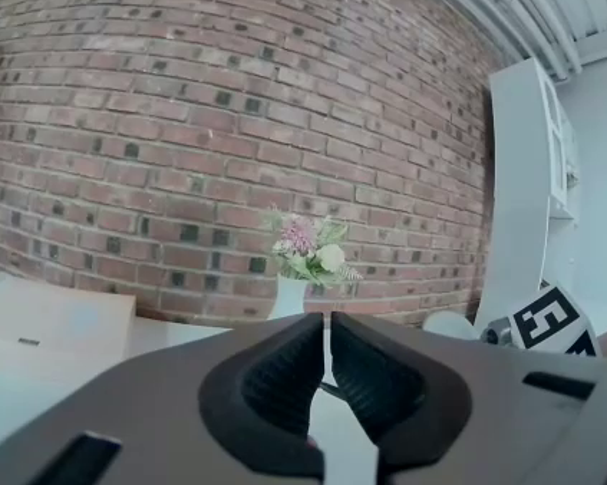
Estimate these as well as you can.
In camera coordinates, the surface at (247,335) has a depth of 85 millimetres.
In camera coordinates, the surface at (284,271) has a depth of 397 millimetres.
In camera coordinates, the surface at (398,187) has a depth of 677 millimetres.
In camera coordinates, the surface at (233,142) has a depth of 516 millimetres.
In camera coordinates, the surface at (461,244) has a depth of 816 millimetres.
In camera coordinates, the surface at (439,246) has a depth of 773 millimetres.
